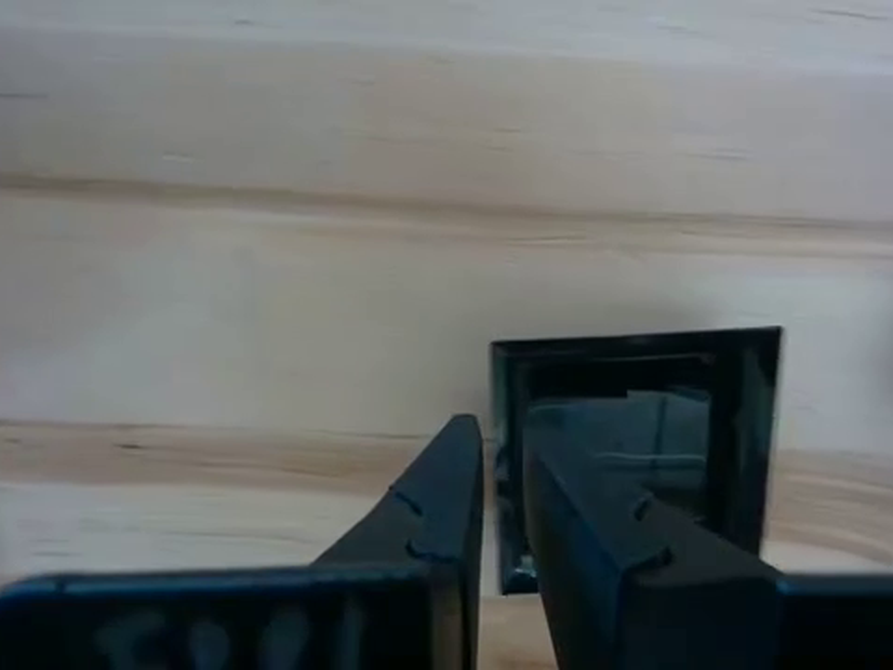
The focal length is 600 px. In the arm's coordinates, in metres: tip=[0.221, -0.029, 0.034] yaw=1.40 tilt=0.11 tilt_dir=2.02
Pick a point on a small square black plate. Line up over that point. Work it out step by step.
Small square black plate: at (672, 438)
Going straight down, the gripper lands at: (490, 397)
Gap right in the image: about 0.041 m
Gap up in the image: about -0.010 m
Image right, in the arm's axes = (cos(yaw), sin(yaw)) = (cos(1.40), sin(1.40)) = (0.170, 0.985)
Image up, in the arm's axes = (-sin(yaw), cos(yaw)) = (-0.985, 0.170)
Move = gap right * image right + gap up * image up = 0.041 * (0.170, 0.985) + (-0.010) * (-0.985, 0.170) = (0.017, 0.039) m
New position = tip + move = (0.221, -0.029) + (0.017, 0.039) = (0.238, 0.010) m
Length of the move = sqrt(0.017^2 + 0.039^2) = 0.043 m
Lined up already (within 0.02 m)? 0.043 >= 0.02, so no
